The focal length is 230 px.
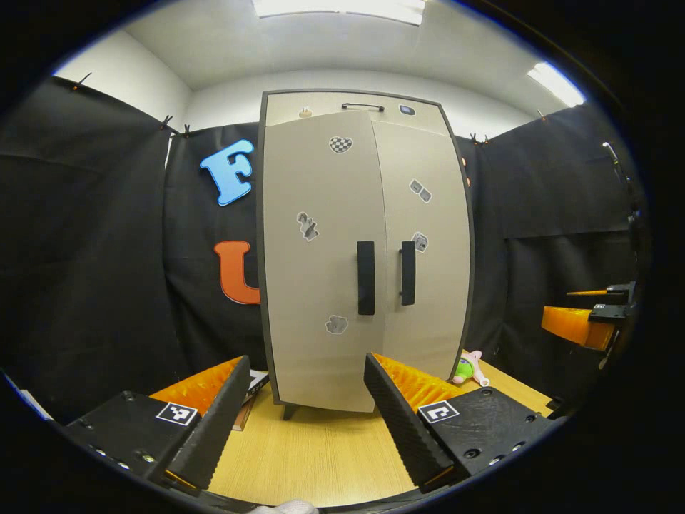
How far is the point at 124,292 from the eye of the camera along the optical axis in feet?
1.668

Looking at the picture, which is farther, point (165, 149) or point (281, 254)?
point (165, 149)

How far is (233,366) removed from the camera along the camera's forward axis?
0.112m

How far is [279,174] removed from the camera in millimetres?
408

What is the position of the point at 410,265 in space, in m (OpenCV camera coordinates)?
(0.130, 0.017, 0.419)

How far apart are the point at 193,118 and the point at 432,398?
4.796ft

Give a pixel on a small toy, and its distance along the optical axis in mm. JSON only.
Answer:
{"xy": [469, 368], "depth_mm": 595}

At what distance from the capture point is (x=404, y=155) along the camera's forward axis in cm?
42.6

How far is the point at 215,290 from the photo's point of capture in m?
0.846

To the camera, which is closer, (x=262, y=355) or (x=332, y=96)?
(x=332, y=96)

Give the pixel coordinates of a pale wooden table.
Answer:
(321,450)

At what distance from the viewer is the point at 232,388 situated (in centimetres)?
9.2

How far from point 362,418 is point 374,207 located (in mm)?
621

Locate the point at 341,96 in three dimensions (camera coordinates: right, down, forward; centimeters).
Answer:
(1.5, -46.6, 45.0)

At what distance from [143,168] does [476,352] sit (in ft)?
5.154

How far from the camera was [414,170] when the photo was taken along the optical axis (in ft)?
1.417

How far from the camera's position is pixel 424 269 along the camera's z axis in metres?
0.448

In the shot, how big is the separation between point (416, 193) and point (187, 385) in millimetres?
478

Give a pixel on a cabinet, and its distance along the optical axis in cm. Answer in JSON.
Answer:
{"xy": [357, 250], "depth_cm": 38.8}

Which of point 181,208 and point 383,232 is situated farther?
point 181,208
